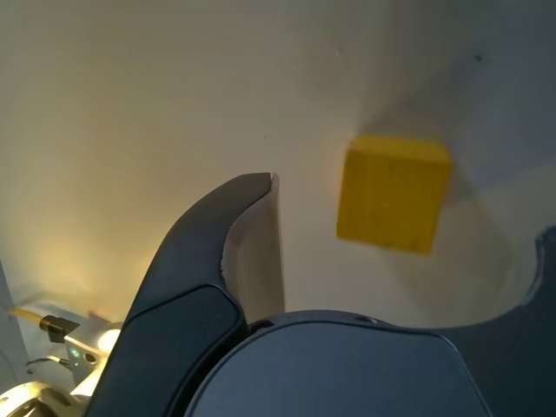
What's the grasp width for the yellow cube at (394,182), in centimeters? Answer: My estimate is 3.8 cm.
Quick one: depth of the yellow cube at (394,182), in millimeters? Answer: 133 mm, roughly.
